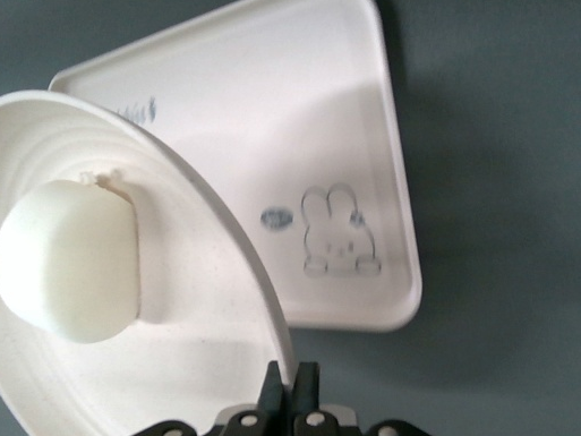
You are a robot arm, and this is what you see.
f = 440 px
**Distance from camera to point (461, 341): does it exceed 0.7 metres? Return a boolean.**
false

